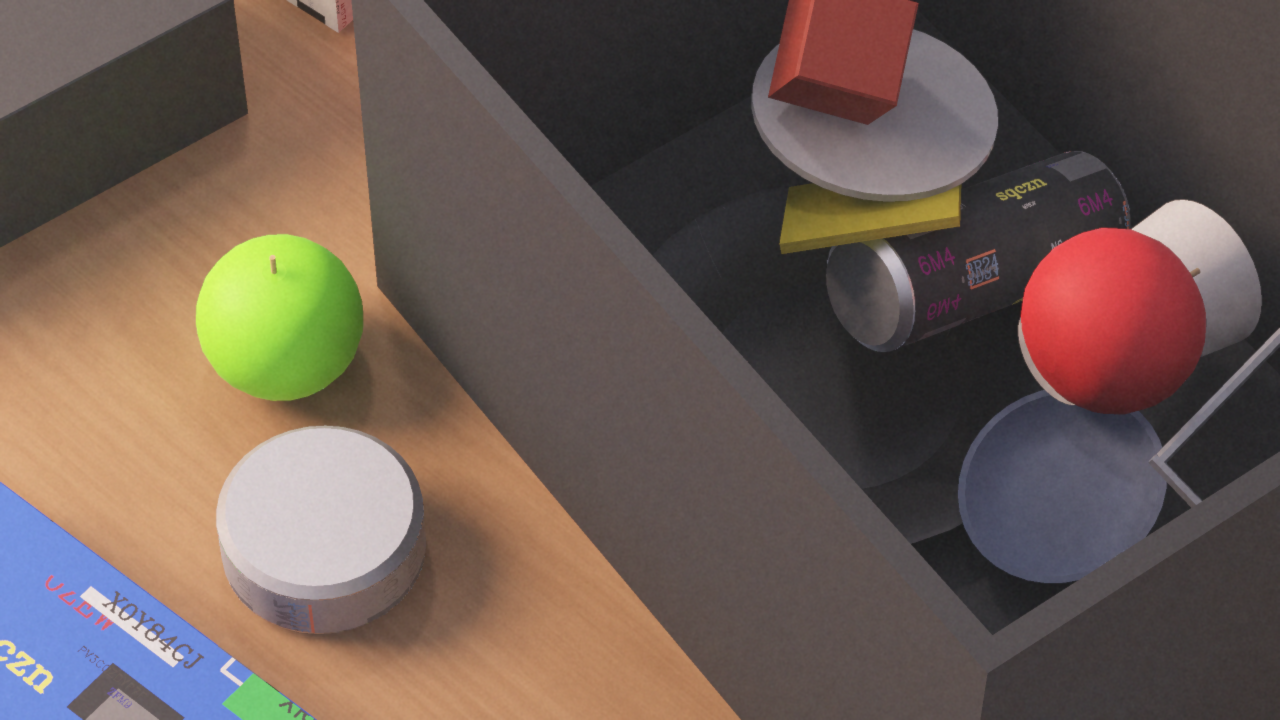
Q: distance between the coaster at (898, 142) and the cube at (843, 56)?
Around 0.2 ft.

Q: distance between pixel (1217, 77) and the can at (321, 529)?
Around 1.3 ft.

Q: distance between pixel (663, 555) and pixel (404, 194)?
Around 0.6 ft.

